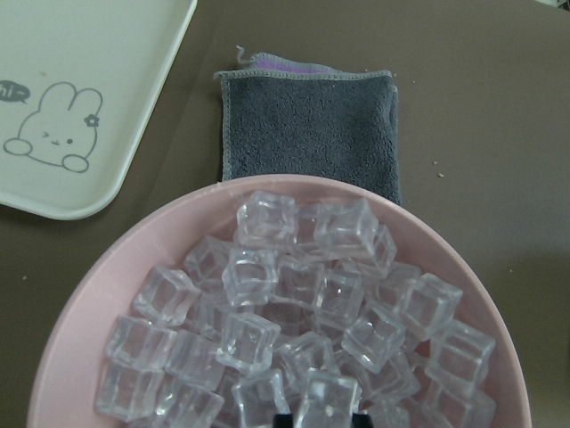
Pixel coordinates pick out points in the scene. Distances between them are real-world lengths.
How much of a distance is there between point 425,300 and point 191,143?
19.2cm

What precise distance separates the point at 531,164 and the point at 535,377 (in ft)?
0.503

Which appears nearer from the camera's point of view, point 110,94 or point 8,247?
point 8,247

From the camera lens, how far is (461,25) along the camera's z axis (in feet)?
1.131

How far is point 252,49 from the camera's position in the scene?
0.323 meters

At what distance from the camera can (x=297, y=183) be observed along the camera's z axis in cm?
19.0

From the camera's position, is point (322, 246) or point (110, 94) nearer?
point (322, 246)

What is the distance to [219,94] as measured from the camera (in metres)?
0.310

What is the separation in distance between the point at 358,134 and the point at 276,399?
18.3cm

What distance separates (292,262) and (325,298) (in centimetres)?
2.5

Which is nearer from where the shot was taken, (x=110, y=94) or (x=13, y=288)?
(x=13, y=288)

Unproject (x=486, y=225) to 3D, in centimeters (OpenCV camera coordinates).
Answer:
(14.5, 0.9, 29.7)

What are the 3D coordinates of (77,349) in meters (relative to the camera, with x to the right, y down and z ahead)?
(-0.091, 0.060, 0.180)

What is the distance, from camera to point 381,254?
19.9 cm

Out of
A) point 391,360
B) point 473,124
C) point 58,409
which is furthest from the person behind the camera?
point 473,124

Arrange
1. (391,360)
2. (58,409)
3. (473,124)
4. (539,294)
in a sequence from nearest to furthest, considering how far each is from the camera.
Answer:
(58,409)
(391,360)
(539,294)
(473,124)

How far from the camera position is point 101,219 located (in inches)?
10.87

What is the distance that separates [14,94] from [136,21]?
104mm

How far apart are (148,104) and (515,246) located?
0.282m

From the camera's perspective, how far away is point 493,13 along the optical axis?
0.351m

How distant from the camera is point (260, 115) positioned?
0.296m

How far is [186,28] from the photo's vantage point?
1.053 feet

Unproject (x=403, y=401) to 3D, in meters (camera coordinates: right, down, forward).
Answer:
(0.056, 0.091, 0.197)
